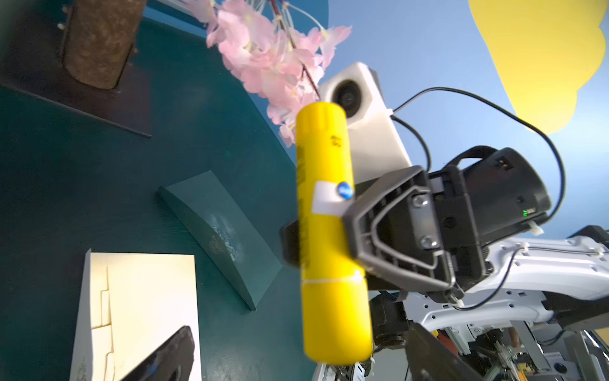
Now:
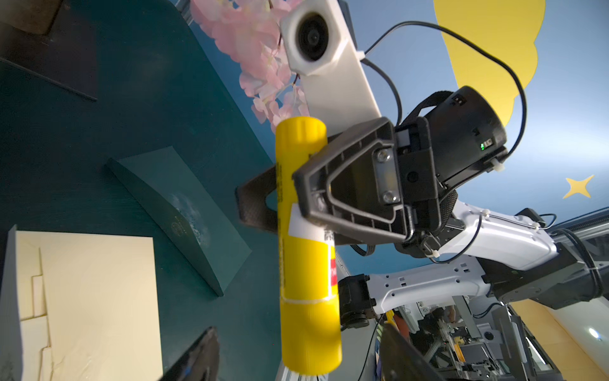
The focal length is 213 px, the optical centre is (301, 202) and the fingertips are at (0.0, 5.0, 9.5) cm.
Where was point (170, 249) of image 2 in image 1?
[208, 265]
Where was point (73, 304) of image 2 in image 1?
[131, 315]
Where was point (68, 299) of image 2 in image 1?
[127, 311]
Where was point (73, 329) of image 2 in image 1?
[131, 338]
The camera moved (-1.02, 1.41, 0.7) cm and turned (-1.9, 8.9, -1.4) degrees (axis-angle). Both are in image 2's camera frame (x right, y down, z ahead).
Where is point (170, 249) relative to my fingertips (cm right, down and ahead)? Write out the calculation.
Match in image 1: (208, 265)
Lens distortion: small, but non-square pixels can throw off triangulation
Depth by eye: about 28.1 cm
Right of the camera: about -17.2 cm
Down from the camera: about 5.8 cm
From the fingertips = (right, down, depth) - fingertips = (-17.2, 5.8, 28.1) - (0.0, 5.0, 9.5) = (-17.2, 0.8, 18.6) cm
Is that point where the fingertips would close? no
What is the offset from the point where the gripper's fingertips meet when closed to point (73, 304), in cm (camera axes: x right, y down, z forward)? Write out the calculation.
Match in image 1: (131, 315)
Lens distortion: small, but non-square pixels can throw off triangulation
Depth by eye: about 18.9 cm
Right of the camera: about -20.4 cm
Down from the camera: about 8.4 cm
From the fingertips = (right, down, depth) - fingertips = (-20.4, 8.4, 18.9) - (0.0, 5.0, 9.5) = (-20.4, 3.4, 9.4) cm
Is that point where the fingertips would close? no
